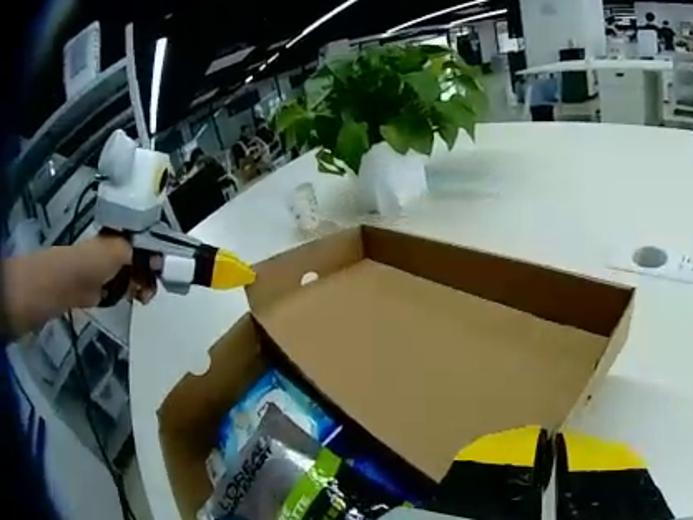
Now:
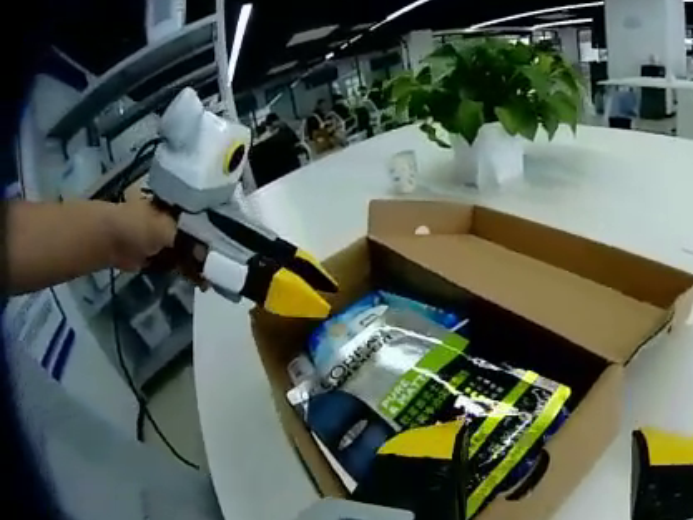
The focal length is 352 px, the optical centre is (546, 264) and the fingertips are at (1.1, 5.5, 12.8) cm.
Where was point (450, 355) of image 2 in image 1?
[335, 463]
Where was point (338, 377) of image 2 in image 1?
[233, 498]
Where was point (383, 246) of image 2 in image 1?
[261, 326]
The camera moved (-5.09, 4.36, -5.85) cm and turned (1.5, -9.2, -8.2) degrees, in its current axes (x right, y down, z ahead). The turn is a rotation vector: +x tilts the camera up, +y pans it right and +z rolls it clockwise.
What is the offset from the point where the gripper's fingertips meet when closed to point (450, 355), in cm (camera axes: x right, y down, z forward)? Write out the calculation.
In image 1: (335, 463)
Lens distortion: too large to triangulate
Depth by eye ≈ 21.3 cm
Right of the camera ≈ -6.1 cm
Down from the camera ≈ 5.8 cm
From the fingertips = (right, down, depth) - fingertips = (-6.1, 5.8, 21.3) - (1.1, 5.5, 12.8) = (-7.2, 0.3, 8.5) cm
Would the fingertips close on that exact spot? no
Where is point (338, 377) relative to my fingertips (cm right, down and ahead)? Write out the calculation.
In image 1: (233, 498)
Lens distortion: too large to triangulate
Depth by eye ≈ 19.9 cm
Right of the camera ≈ -14.1 cm
Down from the camera ≈ 7.7 cm
From the fingertips = (right, down, depth) - fingertips = (-14.1, 7.7, 19.9) - (1.1, 5.5, 12.8) = (-15.2, 2.2, 7.1) cm
Would the fingertips close on that exact spot? no
